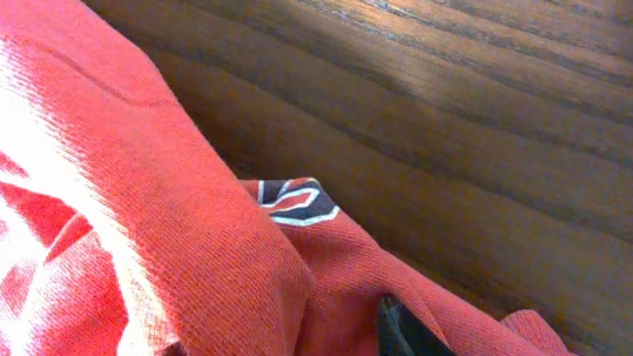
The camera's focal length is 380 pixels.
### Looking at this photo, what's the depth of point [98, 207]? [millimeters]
77 millimeters

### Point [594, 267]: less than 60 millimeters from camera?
Nope

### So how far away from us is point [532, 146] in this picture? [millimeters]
103 millimeters

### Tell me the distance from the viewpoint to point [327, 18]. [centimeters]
10.8 centimeters

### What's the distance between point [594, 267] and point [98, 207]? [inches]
4.9 inches

